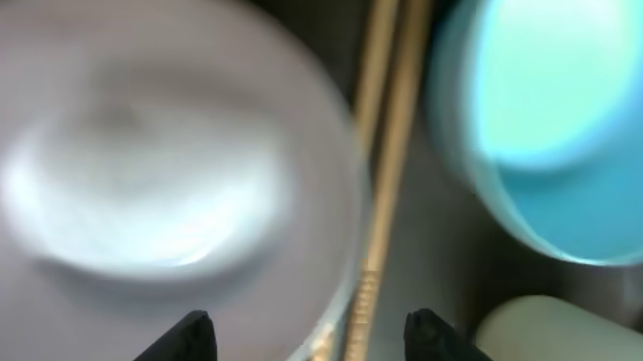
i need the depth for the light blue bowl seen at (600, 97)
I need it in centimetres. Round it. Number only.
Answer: 19
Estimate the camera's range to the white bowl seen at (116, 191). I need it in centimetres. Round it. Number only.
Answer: 15
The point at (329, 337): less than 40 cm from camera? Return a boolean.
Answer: true
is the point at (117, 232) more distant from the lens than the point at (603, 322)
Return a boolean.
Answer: false
